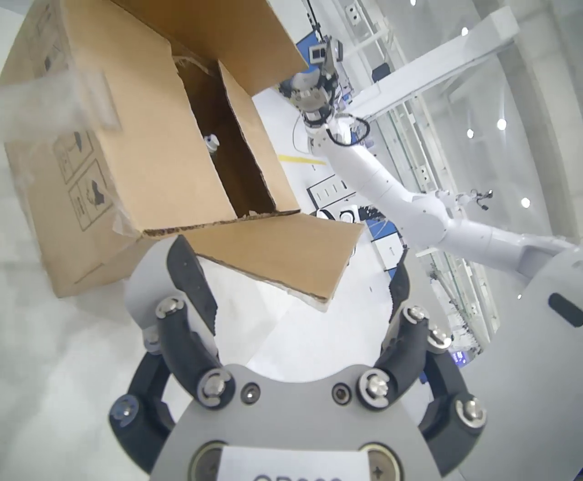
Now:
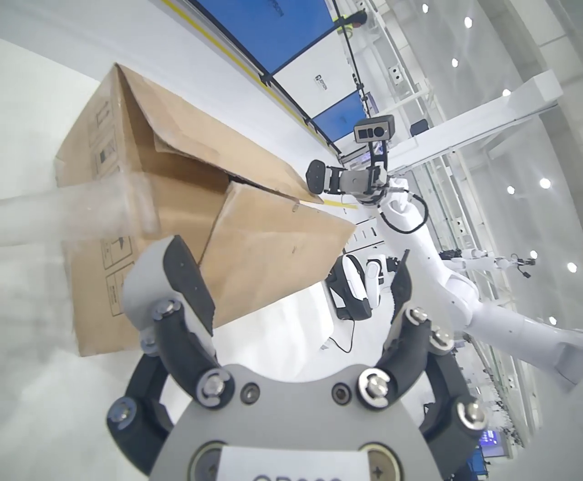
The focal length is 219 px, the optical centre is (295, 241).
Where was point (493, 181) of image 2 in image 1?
[453, 126]
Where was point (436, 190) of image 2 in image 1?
[401, 139]
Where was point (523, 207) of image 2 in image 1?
[481, 150]
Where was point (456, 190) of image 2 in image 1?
[419, 138]
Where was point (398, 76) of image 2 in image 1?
[355, 16]
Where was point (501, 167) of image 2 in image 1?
[461, 111]
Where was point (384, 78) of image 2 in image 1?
[341, 19]
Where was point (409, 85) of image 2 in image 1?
[367, 25]
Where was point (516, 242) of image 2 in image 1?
[475, 184]
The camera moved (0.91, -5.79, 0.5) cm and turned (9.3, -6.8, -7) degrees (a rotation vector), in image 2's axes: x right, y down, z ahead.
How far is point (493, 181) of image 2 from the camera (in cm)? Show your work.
In image 1: (453, 126)
Lens distortion: too large to triangulate
Depth by eye ≈ 477.0 cm
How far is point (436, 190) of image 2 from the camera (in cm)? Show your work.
In image 1: (401, 139)
Lens distortion: small
Without the rotation = (401, 139) rotated by (-9.3, 6.8, 7) degrees = (438, 189)
Disparity in x = 438 - 436 = 2 px, too small to triangulate
Depth by eye ≈ 564.7 cm
